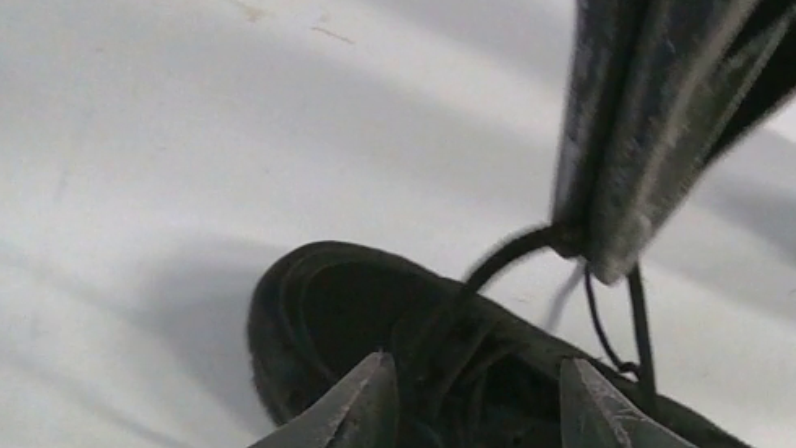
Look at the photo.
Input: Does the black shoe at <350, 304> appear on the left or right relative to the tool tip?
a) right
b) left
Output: b
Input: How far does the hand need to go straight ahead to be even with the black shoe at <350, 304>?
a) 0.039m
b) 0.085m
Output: b
